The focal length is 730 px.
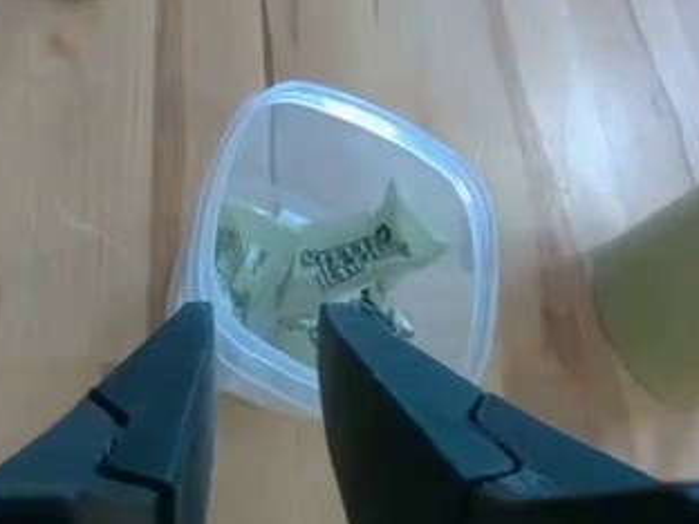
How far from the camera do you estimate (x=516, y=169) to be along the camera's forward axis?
1.071 ft

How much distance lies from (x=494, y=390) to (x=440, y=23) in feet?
0.544

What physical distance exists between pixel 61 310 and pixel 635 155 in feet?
0.925

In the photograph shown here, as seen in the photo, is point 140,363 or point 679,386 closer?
point 140,363

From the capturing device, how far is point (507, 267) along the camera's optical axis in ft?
0.990

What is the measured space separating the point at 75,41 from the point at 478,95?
17.7cm

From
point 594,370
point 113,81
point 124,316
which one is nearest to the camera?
point 124,316

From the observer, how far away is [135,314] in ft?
0.703

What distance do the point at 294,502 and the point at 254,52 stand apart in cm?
16.2

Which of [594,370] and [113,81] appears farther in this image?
[594,370]

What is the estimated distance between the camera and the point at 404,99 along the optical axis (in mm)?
308

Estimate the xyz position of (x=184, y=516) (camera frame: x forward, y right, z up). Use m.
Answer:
(0.068, -0.016, -0.024)

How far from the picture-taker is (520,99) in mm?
346

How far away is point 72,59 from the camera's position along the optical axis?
233mm

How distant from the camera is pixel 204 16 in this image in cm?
27.0

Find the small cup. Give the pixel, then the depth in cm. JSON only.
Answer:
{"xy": [341, 269], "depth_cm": 23.1}

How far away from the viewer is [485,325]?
20.4cm

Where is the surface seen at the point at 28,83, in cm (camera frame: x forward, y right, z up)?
(22.1, -10.4, 5.8)
